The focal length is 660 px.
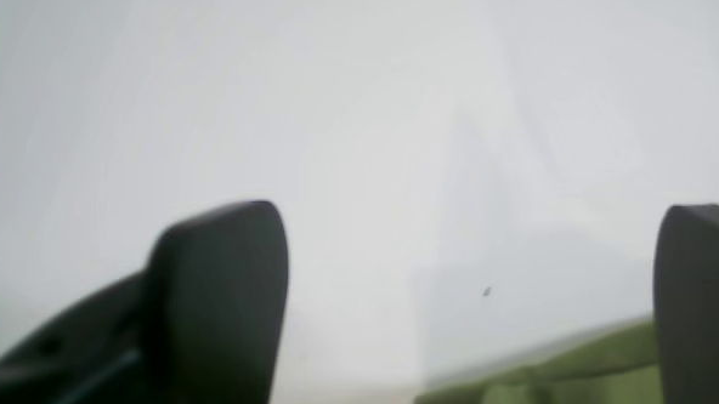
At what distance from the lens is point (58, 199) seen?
0.960 ft

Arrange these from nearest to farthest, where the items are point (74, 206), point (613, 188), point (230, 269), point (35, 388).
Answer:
point (35, 388), point (230, 269), point (613, 188), point (74, 206)

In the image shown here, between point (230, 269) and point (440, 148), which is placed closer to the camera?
point (230, 269)

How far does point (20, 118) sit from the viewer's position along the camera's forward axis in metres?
0.314

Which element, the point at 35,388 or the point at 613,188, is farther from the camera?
the point at 613,188

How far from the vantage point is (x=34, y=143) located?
30.7 centimetres

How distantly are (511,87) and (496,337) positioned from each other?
86 millimetres

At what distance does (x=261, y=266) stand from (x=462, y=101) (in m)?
0.144

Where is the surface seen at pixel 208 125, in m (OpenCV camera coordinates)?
(-0.055, -0.028, 0.273)

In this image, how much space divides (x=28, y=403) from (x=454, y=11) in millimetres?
209

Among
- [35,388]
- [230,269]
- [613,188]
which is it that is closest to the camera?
[35,388]

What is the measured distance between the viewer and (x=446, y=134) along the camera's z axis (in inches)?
9.13

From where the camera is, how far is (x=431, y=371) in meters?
0.208

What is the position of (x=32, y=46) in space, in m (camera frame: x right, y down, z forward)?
(-0.136, -0.064, 0.324)

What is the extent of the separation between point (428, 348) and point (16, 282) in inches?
6.88

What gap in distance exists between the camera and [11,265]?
292 millimetres

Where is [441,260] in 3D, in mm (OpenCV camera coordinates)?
(28, 19, 219)

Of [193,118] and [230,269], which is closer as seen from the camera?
[230,269]

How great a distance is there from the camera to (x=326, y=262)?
9.24 inches

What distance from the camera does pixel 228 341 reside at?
94mm

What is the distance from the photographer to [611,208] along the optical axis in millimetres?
202

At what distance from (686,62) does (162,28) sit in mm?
205

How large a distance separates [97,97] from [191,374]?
0.240m
